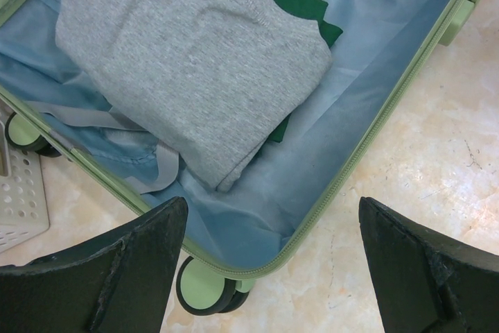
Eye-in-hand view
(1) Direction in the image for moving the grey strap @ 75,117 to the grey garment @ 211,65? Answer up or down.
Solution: up
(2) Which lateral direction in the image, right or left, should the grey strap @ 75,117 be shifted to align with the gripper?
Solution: right
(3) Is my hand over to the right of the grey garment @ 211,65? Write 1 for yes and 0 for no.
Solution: 1
